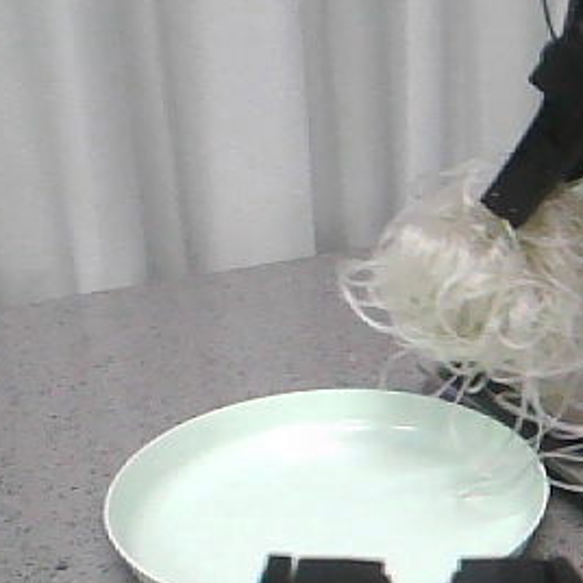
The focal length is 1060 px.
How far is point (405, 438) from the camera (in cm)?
52.0
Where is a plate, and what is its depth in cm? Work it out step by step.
Position in the image: (410, 484)
Opposite edges: (105, 510), (544, 504)
Size in the image = √((544 - 105)² + (510 - 504)²) = 439 px
Actual size ≈ 18.2 cm
Distance from the camera = focal length · actual size / size in the image = 1060 · 18.2 / 439 = 43.9 cm
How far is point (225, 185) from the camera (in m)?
0.794
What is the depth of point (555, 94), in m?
0.403
